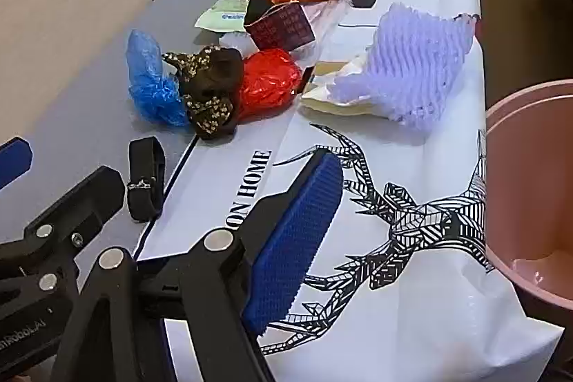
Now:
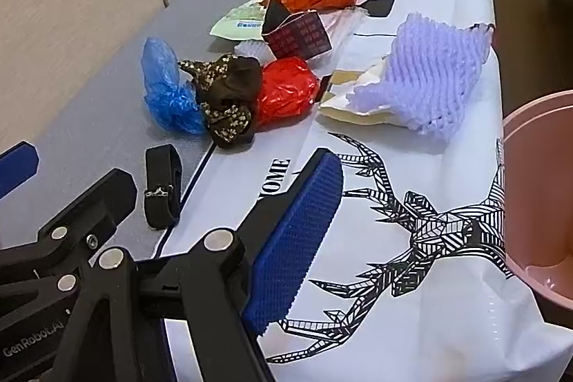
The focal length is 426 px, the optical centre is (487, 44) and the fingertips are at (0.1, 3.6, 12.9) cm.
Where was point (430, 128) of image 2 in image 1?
[410, 119]
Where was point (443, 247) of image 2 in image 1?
[422, 240]
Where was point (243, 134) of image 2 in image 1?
[225, 125]
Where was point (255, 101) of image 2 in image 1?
[237, 92]
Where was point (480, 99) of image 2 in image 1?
[463, 90]
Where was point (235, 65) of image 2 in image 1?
[216, 56]
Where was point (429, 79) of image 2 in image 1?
[411, 69]
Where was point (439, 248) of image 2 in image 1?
[417, 240]
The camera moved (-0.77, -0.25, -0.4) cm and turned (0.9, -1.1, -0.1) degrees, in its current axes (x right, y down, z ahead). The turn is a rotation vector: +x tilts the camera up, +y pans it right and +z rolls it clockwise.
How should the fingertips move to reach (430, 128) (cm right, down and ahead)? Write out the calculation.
Match in image 1: (410, 119)
Lens distortion: small
Without the rotation = (410, 119) rotated by (-0.9, 1.1, 0.1) degrees = (418, 126)
Shift in x = 418 - 430 = -12 px
Pixels from centre = 418 - 487 = -69 px
Depth = (focal length × move right - pixels from centre × move ahead) / shift = (426 × (-0.77) - (-69) × (-0.4)) / (-12) = (-328.02 - 27.6) / (-12) = -355.62 / (-12) = 29.6 cm
Right of the camera = (x - centre x) × depth / focal length = (430 - 487) × 29.6 / 426 = -4.0 cm
Down from the camera = (y - centre y) × depth / focal length = (128 - 44) × 29.6 / 426 = 5.8 cm
Offset = (right, down, depth) - fingertips = (-4.0, 5.8, 29.6) - (0.1, 3.6, 12.9) = (-4.1, 2.2, 16.7) cm
Between the fingers? no
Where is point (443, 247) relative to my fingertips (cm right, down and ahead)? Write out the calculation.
Match in image 1: (422, 240)
Lens distortion: too large to triangulate
Depth by eye ≈ 22.6 cm
Right of the camera ≈ -2.5 cm
Down from the camera ≈ 11.8 cm
Offset = (right, down, depth) - fingertips = (-2.5, 11.8, 22.6) - (0.1, 3.6, 12.9) = (-2.6, 8.2, 9.7) cm
Between the fingers? no
